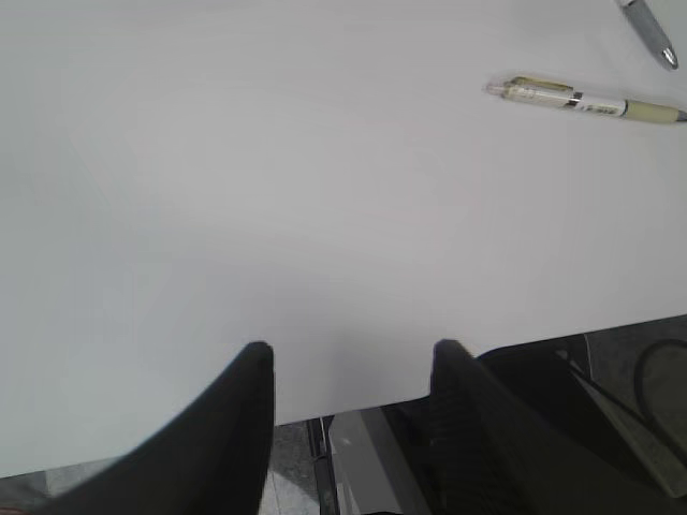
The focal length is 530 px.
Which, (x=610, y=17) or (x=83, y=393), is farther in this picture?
(x=610, y=17)

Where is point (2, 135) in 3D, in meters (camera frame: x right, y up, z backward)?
(-0.207, 0.063, -0.322)

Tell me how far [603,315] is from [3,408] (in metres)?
0.396

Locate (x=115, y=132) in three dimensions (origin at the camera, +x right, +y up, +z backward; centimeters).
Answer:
(-14.2, 6.7, -32.9)

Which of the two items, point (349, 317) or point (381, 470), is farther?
point (381, 470)

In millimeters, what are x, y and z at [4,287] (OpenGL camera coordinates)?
(-207, -29, -325)

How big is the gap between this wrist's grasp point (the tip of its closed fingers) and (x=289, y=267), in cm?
22.8

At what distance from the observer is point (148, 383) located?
0.336 m

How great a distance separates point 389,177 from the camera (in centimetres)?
35.1

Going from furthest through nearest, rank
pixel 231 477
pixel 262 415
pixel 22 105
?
pixel 22 105, pixel 262 415, pixel 231 477

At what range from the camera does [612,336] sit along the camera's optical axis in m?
1.174

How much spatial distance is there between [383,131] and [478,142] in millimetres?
65

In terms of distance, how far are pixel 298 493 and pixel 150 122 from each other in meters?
1.012

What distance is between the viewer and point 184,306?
0.337m

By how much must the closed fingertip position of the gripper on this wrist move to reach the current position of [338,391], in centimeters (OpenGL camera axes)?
(-0.6, -6.8, -23.1)

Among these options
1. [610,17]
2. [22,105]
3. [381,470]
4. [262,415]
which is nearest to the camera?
[262,415]

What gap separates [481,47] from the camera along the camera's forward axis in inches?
13.98

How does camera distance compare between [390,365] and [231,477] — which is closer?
[231,477]

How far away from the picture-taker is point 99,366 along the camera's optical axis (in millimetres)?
333

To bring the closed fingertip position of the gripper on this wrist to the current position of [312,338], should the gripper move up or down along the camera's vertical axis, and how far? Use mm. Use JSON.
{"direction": "down", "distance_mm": 33}

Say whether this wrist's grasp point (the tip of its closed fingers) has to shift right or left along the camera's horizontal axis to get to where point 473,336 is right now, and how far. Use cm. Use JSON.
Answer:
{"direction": "right", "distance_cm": 8.6}

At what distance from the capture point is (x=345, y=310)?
0.350m

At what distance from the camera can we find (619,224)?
37.1cm

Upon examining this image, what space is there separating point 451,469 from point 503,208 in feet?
0.918

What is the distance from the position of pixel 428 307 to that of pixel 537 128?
143 mm

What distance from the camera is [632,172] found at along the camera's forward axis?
0.370 m

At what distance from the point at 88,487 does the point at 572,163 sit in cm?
36.3
